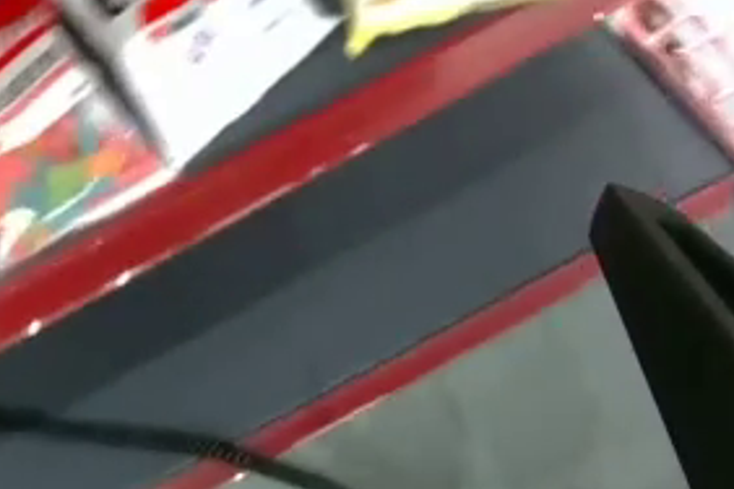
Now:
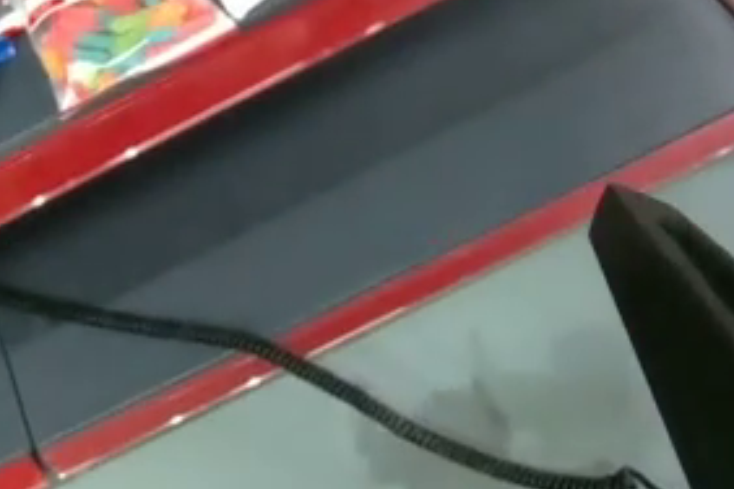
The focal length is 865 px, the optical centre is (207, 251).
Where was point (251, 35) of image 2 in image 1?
[192, 184]
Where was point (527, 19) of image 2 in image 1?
[473, 108]
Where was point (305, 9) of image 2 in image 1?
[247, 155]
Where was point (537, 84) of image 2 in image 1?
[486, 175]
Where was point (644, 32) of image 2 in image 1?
[589, 120]
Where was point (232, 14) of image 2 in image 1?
[174, 161]
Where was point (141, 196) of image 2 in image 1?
hidden
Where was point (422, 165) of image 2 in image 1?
[375, 261]
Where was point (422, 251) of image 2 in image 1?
[378, 352]
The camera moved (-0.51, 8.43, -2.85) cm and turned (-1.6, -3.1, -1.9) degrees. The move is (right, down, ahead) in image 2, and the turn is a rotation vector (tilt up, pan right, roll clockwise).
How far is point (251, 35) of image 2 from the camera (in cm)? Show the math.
In image 1: (192, 184)
Lens distortion: small
With the camera's turn undone = (192, 184) rotated by (1.6, 3.1, 1.9) degrees = (241, 160)
Shift in y = 160 - 35 = 125 px
Pixels from centre = 160 - 251 = -91 px
Depth = (focal length * move down - pixels from centre * move ahead) / shift = (865 * 8.43 - (-91) * (-2.85)) / 125 = (7291.95 - 259.35) / 125 = 7032.6 / 125 = 56.3 cm
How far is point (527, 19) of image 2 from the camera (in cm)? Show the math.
In image 1: (473, 108)
Lens distortion: small
With the camera's turn undone = (473, 108) rotated by (1.6, 3.1, 1.9) degrees = (532, 90)
Shift in y = 90 - 19 = 71 px
Pixels from centre = 90 - 251 = -161 px
Depth = (focal length * move down - pixels from centre * move ahead) / shift = (865 * 8.43 - (-161) * (-2.85)) / 71 = (7291.95 - 458.85) / 71 = 6833.1 / 71 = 96.2 cm
